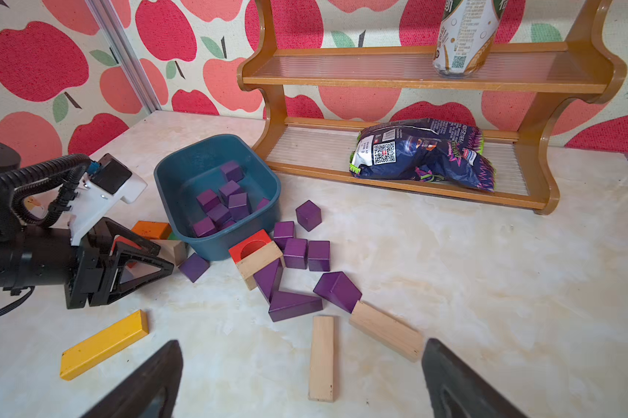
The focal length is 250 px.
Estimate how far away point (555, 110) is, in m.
0.354
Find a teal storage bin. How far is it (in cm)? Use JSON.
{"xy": [188, 172], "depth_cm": 49.5}
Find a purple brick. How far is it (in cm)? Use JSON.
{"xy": [336, 288], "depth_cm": 29.9}
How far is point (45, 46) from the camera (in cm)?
55.1
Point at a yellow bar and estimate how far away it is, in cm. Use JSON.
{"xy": [117, 337], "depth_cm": 30.1}
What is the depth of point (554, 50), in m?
0.353
